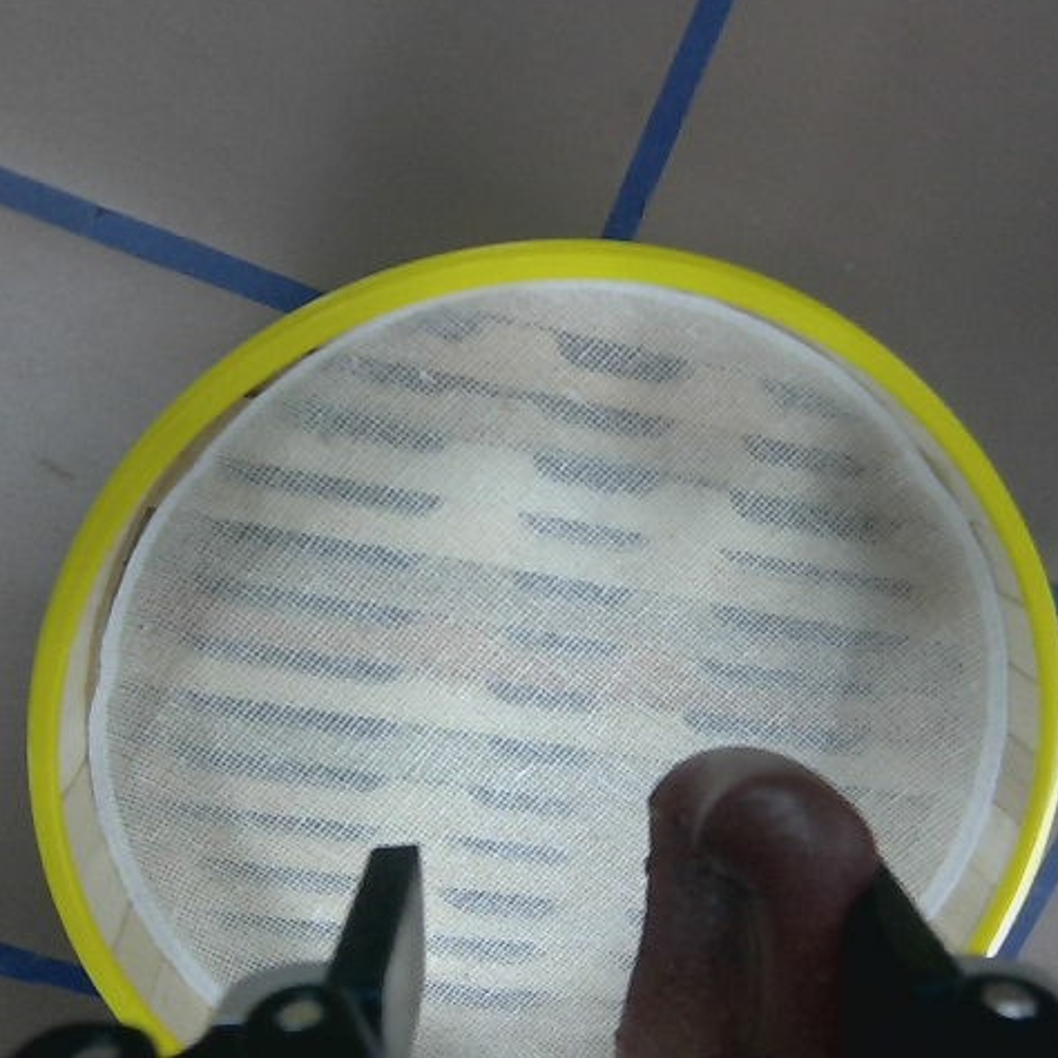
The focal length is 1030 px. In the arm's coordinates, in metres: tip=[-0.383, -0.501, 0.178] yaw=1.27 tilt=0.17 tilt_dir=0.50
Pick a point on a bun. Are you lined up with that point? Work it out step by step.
Bun: pixel (748, 880)
Spot straight below the gripper: (543, 680)
Error right in the picture ≈ 0.017 m
Error up in the picture ≈ 0.008 m (as if seen from straight overhead; perspective puts the point's pixel below the landing spot)
Picture right, in the arm's axes = (cos(yaw), sin(yaw)) = (cos(1.27), sin(1.27)) = (0.296, 0.955)
Picture up, in the arm's axes = (-sin(yaw), cos(yaw)) = (-0.955, 0.296)
Move = error right × picture right + error up × picture up = 0.017 × (0.296, 0.955) + 0.008 × (-0.955, 0.296) = (-0.003, 0.019) m
Target = tip + move = (-0.383, -0.501) + (-0.003, 0.019) = (-0.386, -0.482) m
Length of the move = √((-0.003)² + 0.019²) = 0.019 m
Lined up (within 0.02 m)? 0.019 < 0.02, so yes
